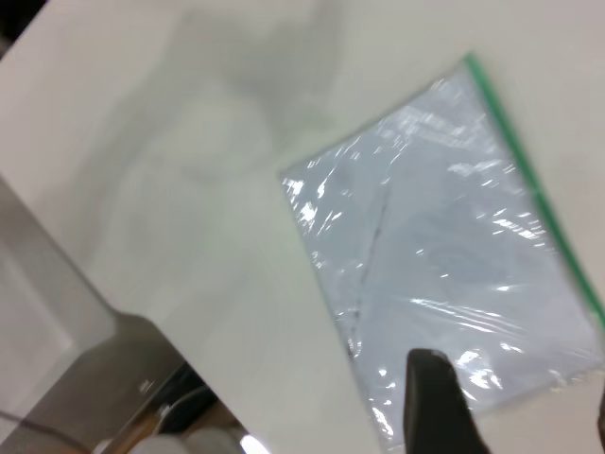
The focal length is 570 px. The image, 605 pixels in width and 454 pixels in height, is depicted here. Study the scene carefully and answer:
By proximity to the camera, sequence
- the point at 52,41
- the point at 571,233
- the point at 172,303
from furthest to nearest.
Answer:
the point at 52,41, the point at 172,303, the point at 571,233

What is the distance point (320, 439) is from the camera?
566 mm

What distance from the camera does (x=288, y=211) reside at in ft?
2.053

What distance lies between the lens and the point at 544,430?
1.661 feet

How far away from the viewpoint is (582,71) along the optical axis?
549 millimetres

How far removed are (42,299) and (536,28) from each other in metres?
0.627

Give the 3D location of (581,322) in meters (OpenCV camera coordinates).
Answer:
(0.251, 0.080, 0.511)

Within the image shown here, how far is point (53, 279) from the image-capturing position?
2.312ft

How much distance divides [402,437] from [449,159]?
1.685 ft

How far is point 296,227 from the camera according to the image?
24.39 inches

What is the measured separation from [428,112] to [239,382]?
343mm

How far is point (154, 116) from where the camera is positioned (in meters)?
0.710

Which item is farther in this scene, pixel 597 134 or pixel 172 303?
pixel 172 303

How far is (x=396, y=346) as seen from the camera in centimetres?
55.8

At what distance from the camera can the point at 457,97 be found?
0.585 meters

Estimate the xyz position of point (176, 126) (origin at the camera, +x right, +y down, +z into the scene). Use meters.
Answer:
(-0.146, -0.128, 0.697)

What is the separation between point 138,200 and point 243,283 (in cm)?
17.5

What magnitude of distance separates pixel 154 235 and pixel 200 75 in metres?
0.202

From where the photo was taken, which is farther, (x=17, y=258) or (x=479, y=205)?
(x=17, y=258)

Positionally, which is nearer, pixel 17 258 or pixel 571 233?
pixel 571 233

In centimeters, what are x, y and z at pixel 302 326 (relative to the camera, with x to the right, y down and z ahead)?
(0.5, 9.8, 59.6)

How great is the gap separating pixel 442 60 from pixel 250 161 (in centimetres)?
23.3

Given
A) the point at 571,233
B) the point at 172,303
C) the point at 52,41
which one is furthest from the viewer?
the point at 52,41
